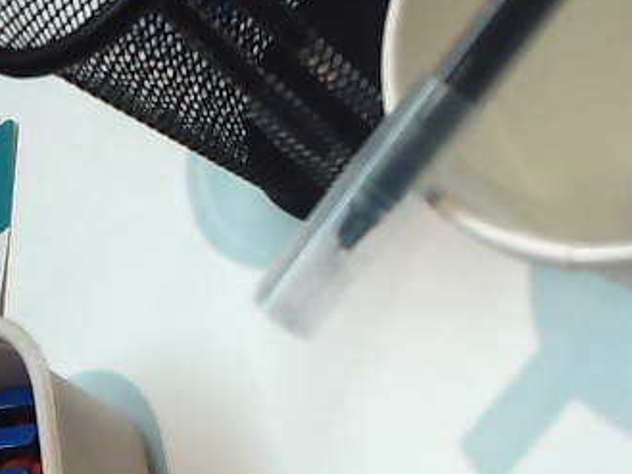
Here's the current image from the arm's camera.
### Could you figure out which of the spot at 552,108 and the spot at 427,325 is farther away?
spot at 427,325

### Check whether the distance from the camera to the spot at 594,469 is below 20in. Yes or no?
Yes

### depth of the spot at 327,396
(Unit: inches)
8.6

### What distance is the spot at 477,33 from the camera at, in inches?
4.1

